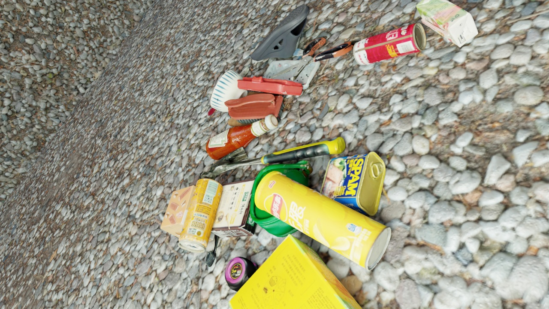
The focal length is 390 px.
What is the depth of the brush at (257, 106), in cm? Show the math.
Opposite edges: (224, 103), (283, 99)
Real size across the line of sight ≈ 14.1 cm
Size in the image = √((283 − 224)² + (103 − 99)²) = 59 px
Distance = focal length × real size ÷ size in the image = 390 × 14.1 ÷ 59 = 93.2 cm
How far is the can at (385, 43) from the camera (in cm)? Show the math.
Opposite edges: (353, 55), (425, 35)
Real size across the line of sight ≈ 14.9 cm
Size in the image = √((425 − 353)² + (55 − 35)²) = 75 px
Distance = focal length × real size ÷ size in the image = 390 × 14.9 ÷ 75 = 77.5 cm
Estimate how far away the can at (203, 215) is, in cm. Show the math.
Opposite edges: (211, 178), (190, 251)
Real size across the line of sight ≈ 15.6 cm
Size in the image = √((211 − 190)² + (251 − 178)²) = 76 px
Distance = focal length × real size ÷ size in the image = 390 × 15.6 ÷ 76 = 80.1 cm
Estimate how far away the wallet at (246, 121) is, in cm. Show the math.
Opposite edges: (259, 92), (232, 126)
Real size across the line of sight ≈ 11.4 cm
Size in the image = √((259 − 232)² + (126 − 92)²) = 43 px
Distance = focal length × real size ÷ size in the image = 390 × 11.4 ÷ 43 = 103.4 cm
